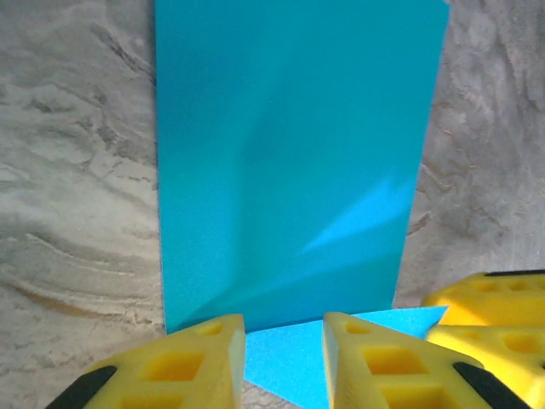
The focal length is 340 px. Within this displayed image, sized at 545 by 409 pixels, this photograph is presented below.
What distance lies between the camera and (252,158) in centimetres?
9.4

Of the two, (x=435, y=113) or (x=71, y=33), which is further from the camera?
(x=435, y=113)

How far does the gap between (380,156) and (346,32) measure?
46 mm

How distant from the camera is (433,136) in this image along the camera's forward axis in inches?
5.73

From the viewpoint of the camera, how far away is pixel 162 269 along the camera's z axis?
0.087 m

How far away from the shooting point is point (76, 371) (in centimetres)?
8.1

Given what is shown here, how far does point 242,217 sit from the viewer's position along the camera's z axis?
3.82 inches

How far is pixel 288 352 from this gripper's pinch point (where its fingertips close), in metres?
0.033

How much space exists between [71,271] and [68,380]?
0.093 feet

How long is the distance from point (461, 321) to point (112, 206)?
140 mm

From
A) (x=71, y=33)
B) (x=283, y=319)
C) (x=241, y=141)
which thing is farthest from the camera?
(x=283, y=319)

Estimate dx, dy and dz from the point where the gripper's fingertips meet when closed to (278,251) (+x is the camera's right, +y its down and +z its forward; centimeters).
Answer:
(-0.1, -2.0, 1.5)

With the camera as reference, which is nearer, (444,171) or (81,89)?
(81,89)

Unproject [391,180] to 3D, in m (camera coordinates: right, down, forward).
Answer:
(0.046, -0.010, 0.134)

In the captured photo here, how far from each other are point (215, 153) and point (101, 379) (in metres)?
0.055

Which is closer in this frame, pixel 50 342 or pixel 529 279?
pixel 50 342

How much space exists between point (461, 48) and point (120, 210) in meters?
0.150

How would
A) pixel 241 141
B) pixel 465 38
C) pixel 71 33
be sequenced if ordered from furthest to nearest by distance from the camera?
pixel 465 38, pixel 241 141, pixel 71 33

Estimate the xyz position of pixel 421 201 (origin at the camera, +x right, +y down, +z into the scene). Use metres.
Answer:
(0.066, -0.002, 0.152)

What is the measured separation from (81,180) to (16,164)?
11 mm

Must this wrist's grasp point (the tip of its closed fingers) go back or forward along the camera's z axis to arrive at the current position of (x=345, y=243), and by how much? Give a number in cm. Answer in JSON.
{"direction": "forward", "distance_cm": 3.3}

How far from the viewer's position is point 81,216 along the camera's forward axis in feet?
0.241

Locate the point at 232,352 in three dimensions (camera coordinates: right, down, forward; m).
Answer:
(-0.010, 0.033, 0.075)

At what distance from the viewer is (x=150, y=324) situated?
0.089 metres

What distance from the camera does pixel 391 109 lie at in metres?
0.124

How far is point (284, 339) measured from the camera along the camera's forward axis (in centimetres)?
11.8

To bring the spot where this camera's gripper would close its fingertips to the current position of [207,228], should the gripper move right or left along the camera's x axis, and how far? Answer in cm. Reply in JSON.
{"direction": "left", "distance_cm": 2.0}
